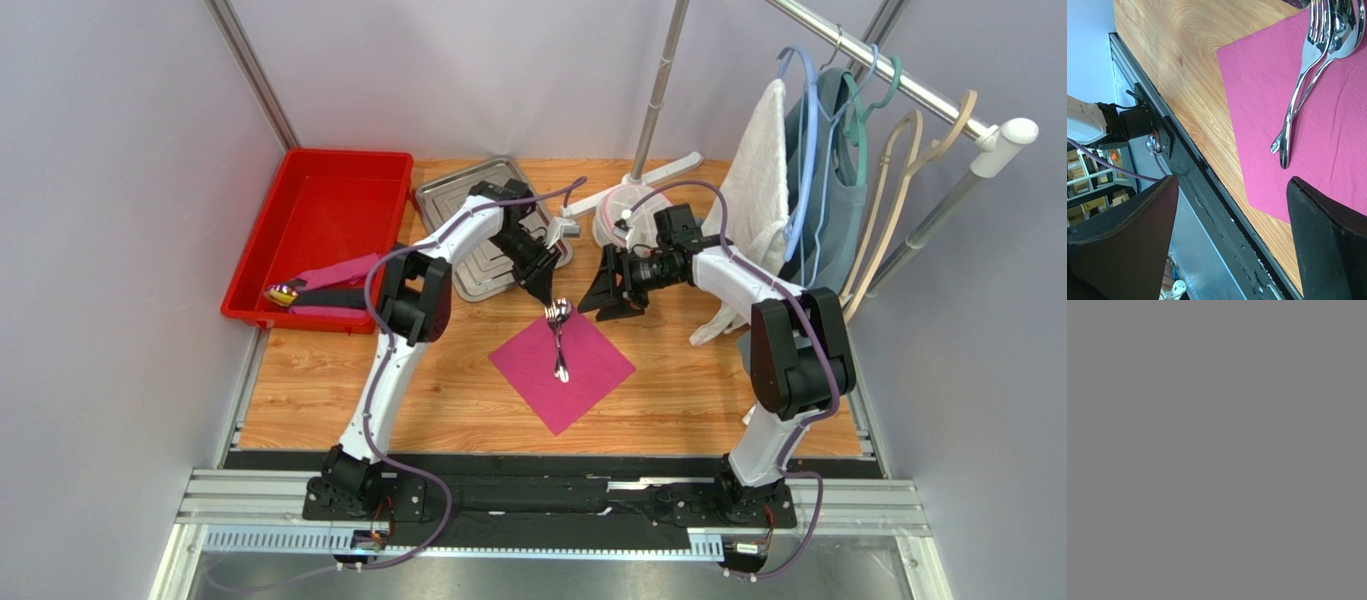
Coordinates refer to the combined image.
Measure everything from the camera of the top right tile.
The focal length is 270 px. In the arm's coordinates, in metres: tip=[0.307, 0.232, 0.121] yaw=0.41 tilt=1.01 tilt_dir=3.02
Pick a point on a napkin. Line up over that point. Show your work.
Napkin: pixel (1356, 124)
Going straight down, the gripper lands at: (1345, 135)
Offset right in the image ~ 0.008 m
Offset up in the image ~ 0.011 m
Image right, in the arm's axes = (cos(yaw), sin(yaw)) = (cos(0.41), sin(0.41)) = (0.917, 0.399)
Image up, in the arm's axes = (-sin(yaw), cos(yaw)) = (-0.399, 0.917)
Move = offset right * image right + offset up * image up = 0.008 * (0.917, 0.399) + 0.011 * (-0.399, 0.917) = (0.003, 0.013) m
Goal = tip + move = (0.307, 0.232) + (0.003, 0.013) = (0.310, 0.245) m
Length of the move = sqrt(0.003**2 + 0.013**2) = 0.013 m
Already lined up (within 0.02 m)? 0.013 < 0.02, so yes
